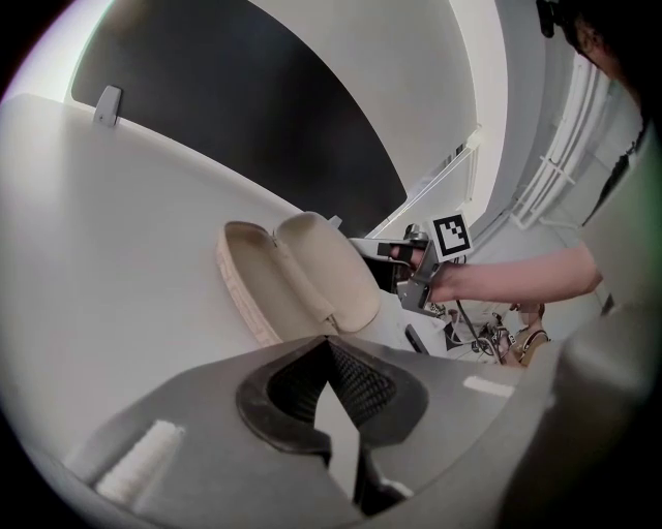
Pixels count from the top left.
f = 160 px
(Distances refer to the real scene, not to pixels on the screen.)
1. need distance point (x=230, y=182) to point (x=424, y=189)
Around 99.1 centimetres.
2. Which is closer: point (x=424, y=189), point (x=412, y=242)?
Point (x=412, y=242).
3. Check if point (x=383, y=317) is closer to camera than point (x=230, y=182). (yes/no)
No.
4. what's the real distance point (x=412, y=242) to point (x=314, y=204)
Around 24.3 centimetres.
